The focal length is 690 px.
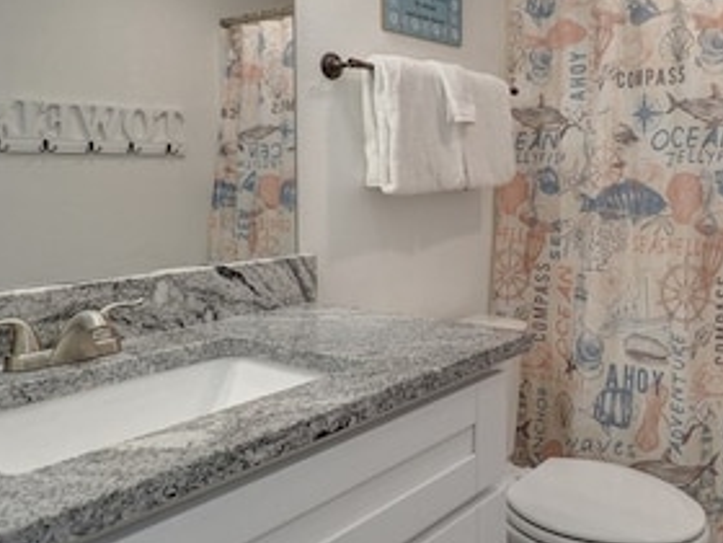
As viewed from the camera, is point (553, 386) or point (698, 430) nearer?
point (698, 430)

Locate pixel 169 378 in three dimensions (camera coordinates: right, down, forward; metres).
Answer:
(-0.29, 0.16, 1.27)

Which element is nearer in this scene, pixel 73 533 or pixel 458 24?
pixel 73 533

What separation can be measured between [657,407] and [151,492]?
58.4 inches

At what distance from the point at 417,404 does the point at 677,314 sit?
105cm

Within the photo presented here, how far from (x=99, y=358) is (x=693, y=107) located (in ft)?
4.87

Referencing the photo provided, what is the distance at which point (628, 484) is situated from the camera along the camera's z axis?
62.4 inches

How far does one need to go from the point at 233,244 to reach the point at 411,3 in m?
0.79

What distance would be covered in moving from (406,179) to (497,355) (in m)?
0.64

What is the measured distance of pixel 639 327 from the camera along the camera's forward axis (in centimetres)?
186

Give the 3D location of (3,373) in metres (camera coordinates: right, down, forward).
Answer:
(-0.50, 0.14, 1.21)

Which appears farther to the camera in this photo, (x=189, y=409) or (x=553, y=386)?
(x=553, y=386)

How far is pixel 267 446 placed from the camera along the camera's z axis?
87 cm

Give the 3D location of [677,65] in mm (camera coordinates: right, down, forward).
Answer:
(878, -572, 1722)

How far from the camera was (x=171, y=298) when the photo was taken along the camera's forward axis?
1432 millimetres

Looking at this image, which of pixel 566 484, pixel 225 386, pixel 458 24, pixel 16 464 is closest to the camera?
pixel 16 464

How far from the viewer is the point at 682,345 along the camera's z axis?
1778mm

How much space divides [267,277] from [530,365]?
976 mm

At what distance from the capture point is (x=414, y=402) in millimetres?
1076

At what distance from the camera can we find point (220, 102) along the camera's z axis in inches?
58.9

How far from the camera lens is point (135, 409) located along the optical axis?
123 centimetres

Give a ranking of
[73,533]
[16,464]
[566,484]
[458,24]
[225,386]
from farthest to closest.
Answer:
1. [458,24]
2. [566,484]
3. [225,386]
4. [16,464]
5. [73,533]

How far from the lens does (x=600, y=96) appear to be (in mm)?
1884
